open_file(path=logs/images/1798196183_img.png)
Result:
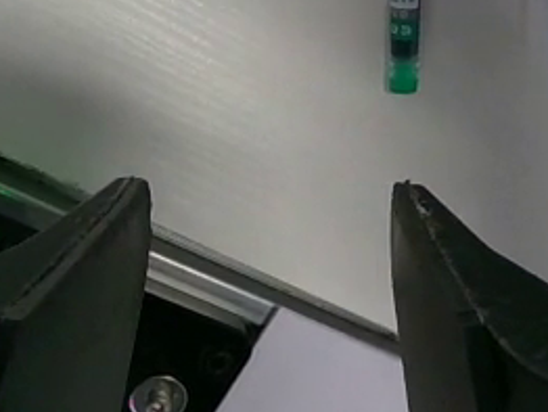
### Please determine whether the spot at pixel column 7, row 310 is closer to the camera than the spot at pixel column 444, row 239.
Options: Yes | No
Yes

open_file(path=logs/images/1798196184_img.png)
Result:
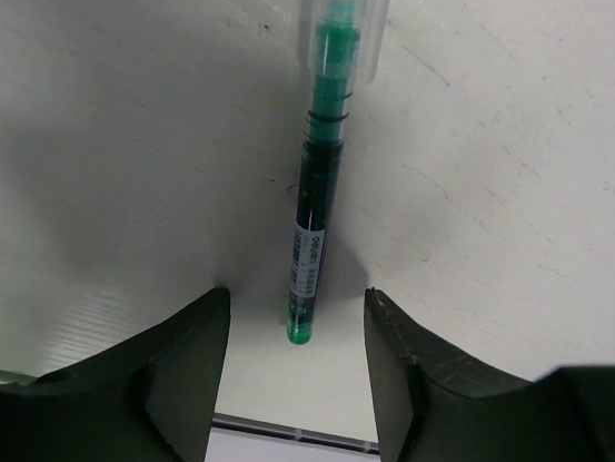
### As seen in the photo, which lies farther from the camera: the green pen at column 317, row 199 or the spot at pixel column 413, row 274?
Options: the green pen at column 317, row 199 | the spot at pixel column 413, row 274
the spot at pixel column 413, row 274

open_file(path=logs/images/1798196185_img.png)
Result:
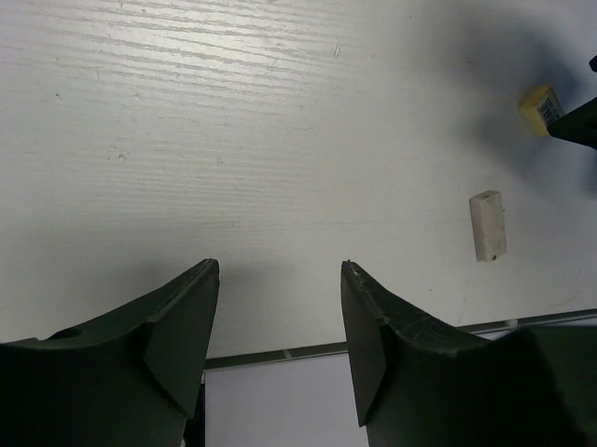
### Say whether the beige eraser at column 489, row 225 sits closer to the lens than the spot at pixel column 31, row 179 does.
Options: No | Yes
No

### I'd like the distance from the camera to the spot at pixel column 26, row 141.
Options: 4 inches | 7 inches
7 inches

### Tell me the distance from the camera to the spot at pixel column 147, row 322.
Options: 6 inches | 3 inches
3 inches

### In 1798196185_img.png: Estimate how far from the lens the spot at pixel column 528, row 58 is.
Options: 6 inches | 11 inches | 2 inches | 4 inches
11 inches

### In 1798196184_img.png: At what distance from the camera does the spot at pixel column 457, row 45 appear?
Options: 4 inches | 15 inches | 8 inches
4 inches

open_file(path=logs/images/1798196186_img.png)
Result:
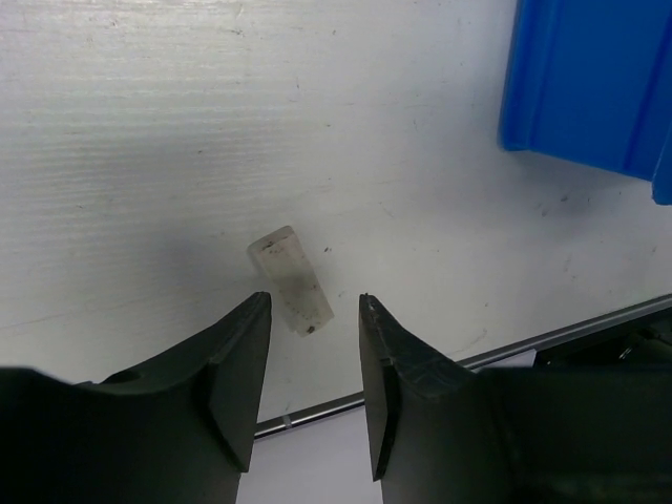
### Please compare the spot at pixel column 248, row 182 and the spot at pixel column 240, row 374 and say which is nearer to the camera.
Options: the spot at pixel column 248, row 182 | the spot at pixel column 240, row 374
the spot at pixel column 240, row 374

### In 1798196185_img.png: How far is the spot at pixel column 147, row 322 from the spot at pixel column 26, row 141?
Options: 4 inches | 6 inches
6 inches

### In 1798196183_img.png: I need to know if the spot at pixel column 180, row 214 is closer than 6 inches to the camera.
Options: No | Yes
No

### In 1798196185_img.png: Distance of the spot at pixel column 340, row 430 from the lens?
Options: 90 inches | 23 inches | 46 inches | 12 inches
12 inches

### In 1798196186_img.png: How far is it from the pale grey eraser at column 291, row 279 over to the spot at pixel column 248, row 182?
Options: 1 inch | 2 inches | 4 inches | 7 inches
2 inches

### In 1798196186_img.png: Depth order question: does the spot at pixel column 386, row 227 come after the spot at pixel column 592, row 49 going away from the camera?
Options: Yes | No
Yes

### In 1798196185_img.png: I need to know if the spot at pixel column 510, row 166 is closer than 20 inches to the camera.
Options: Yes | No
Yes

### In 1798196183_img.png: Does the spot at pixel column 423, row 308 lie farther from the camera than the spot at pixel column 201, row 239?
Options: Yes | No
No

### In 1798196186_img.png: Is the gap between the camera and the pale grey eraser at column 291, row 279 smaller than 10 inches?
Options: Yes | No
Yes

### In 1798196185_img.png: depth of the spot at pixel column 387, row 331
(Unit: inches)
3 inches

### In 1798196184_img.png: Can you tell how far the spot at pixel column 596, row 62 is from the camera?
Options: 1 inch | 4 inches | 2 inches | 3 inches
4 inches

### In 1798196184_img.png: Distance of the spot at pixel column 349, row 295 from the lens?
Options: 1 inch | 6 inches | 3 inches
6 inches

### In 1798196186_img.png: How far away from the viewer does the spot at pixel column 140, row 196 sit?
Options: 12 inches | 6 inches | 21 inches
6 inches

